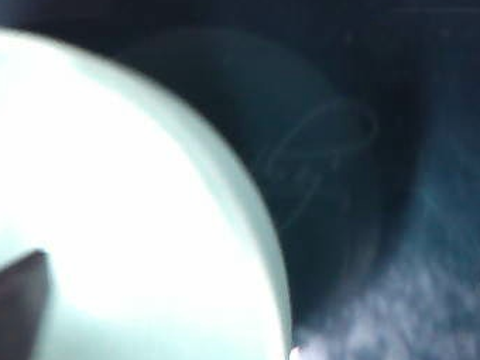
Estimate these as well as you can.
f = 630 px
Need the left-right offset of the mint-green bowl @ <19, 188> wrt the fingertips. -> 0.070 m to the left, roughly.
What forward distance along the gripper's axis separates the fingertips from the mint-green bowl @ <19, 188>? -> The mint-green bowl @ <19, 188> is 0.053 m ahead.
